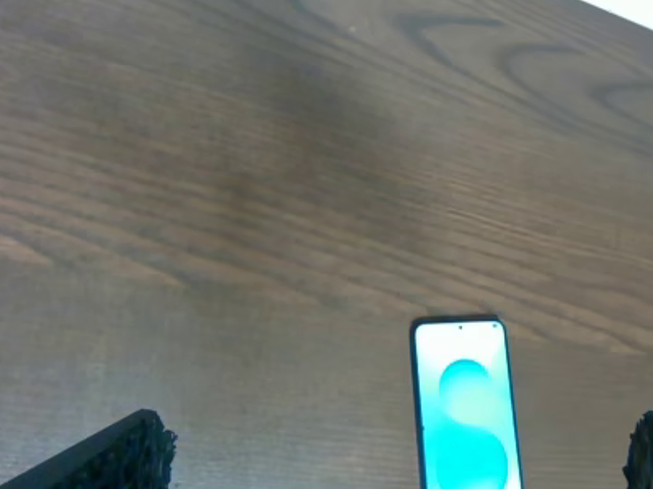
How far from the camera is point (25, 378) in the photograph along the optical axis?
1.039ft

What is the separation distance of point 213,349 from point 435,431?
15.7cm

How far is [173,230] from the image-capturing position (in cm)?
35.6

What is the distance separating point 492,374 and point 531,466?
0.249 ft

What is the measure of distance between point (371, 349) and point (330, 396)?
0.138 feet

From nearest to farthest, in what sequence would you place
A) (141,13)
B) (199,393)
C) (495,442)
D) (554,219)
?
1. (199,393)
2. (495,442)
3. (141,13)
4. (554,219)

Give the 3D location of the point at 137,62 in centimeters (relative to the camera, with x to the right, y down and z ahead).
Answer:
(-12.5, -12.3, 38.0)

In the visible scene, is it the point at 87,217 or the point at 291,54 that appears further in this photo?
the point at 291,54

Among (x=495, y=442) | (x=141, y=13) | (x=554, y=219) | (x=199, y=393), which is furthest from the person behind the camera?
(x=554, y=219)

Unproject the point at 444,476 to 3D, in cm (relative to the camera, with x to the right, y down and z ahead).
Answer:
(8.0, 15.7, 34.6)

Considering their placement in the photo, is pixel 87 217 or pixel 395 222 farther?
pixel 395 222

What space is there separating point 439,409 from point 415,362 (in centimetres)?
3.6

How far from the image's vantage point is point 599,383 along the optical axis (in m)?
0.400

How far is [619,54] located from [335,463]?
47.1 centimetres

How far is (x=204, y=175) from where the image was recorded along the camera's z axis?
1.216 ft

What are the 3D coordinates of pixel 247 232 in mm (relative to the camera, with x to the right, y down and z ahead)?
(-51, -8, 367)

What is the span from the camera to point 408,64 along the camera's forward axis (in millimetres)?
434

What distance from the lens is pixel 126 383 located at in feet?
1.073

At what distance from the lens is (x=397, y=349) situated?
36.9 cm

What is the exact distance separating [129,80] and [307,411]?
249 mm

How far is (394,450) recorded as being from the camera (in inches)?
13.79

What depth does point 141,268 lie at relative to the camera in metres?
0.346

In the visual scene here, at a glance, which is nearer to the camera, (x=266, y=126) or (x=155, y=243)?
(x=155, y=243)
